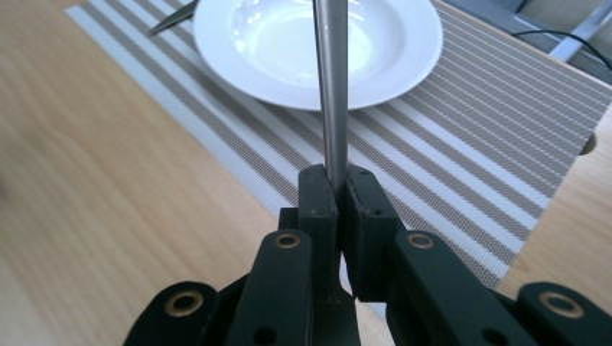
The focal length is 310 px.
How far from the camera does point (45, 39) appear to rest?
29.8 centimetres

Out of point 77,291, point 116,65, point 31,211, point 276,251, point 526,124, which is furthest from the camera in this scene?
point 116,65

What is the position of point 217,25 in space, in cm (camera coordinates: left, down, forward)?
(7.5, -12.6, 26.7)

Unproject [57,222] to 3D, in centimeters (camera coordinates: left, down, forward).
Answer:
(16.7, 3.4, 20.9)

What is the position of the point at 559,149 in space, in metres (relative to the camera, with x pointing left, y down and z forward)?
(-0.204, -0.019, 0.250)

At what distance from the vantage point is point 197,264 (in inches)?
7.80

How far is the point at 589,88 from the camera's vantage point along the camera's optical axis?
28.5 cm

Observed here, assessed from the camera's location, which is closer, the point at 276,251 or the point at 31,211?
the point at 276,251

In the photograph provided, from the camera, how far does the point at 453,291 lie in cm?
5.5

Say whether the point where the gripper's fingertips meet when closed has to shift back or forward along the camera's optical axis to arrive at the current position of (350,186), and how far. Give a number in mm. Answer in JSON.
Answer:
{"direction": "back", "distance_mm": 20}

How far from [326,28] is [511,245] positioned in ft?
0.68

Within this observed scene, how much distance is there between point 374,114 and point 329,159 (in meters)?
0.18

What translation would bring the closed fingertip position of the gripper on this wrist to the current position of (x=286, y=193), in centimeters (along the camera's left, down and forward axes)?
(2.2, 0.9, 11.1)

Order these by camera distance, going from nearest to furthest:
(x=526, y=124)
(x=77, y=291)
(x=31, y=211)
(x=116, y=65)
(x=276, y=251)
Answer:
(x=276, y=251) < (x=77, y=291) < (x=31, y=211) < (x=526, y=124) < (x=116, y=65)

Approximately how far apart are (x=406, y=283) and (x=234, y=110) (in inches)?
8.85

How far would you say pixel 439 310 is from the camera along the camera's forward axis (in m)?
0.05

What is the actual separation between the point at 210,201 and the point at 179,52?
160mm

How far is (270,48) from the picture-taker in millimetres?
288

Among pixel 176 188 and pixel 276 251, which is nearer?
pixel 276 251

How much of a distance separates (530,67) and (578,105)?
0.178 ft

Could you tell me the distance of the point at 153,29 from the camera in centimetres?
30.6

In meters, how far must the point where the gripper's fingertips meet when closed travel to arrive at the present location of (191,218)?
0.14

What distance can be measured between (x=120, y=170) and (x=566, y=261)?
0.32m

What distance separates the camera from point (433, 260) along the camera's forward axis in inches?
2.52

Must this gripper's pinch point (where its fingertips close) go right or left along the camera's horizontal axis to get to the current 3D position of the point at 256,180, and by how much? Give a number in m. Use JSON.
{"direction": "left", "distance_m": 0.045}

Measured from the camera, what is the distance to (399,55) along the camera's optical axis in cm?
26.4
